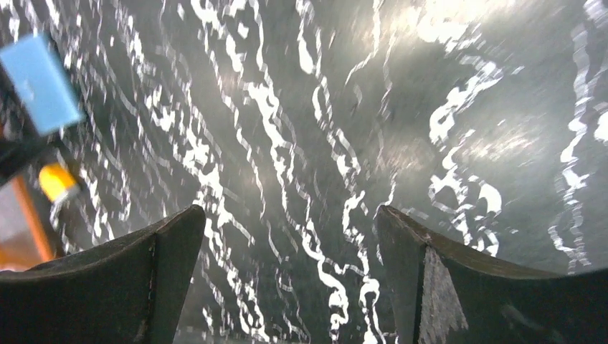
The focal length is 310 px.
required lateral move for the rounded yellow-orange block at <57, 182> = left
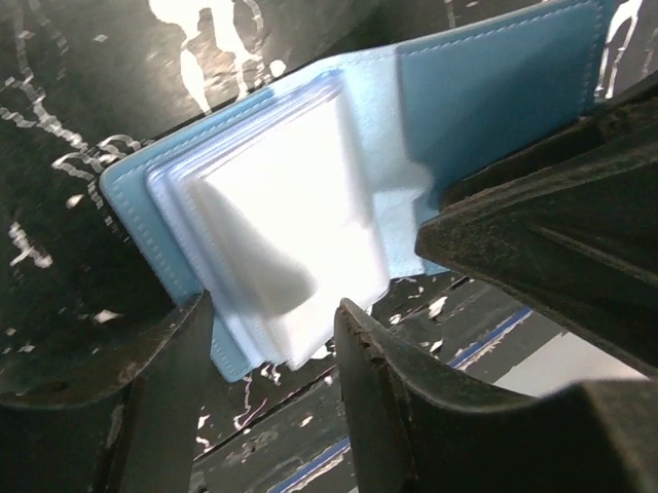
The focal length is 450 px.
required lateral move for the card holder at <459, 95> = right
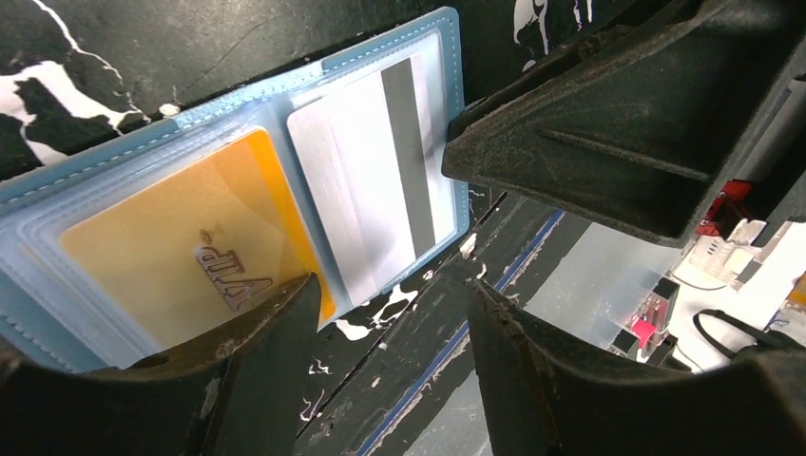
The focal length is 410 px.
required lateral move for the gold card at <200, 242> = left
